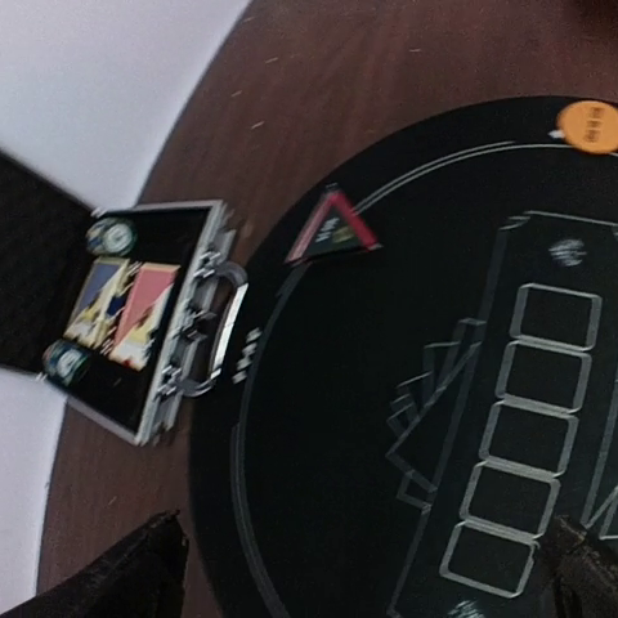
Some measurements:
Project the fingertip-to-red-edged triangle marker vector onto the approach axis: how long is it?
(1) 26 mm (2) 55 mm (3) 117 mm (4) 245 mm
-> 4
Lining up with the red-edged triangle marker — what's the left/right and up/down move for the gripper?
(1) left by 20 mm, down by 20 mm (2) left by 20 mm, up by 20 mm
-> 2
